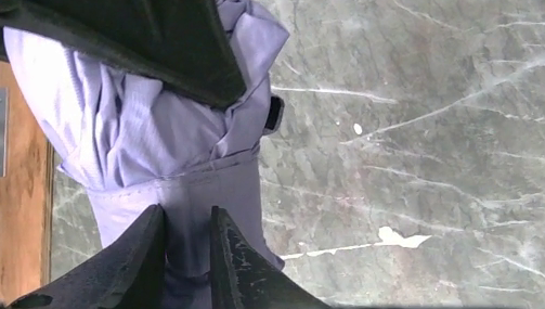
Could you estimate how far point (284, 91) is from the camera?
0.381m.

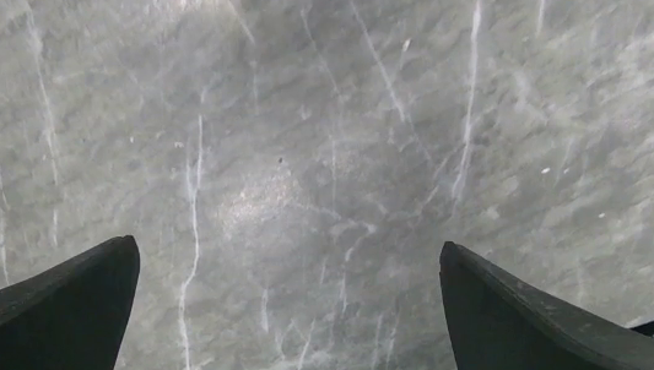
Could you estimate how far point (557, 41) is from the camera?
0.251m.

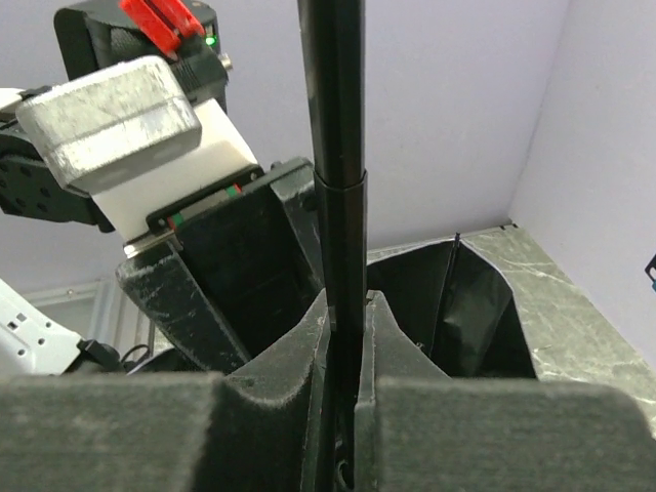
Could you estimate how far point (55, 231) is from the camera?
0.731m.

